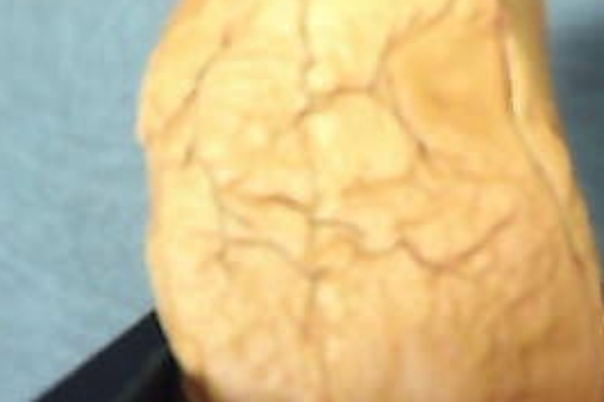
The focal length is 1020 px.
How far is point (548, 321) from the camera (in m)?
0.097
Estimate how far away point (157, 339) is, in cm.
10.6
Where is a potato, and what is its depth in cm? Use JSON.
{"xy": [373, 260], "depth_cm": 9.5}
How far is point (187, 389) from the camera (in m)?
0.101
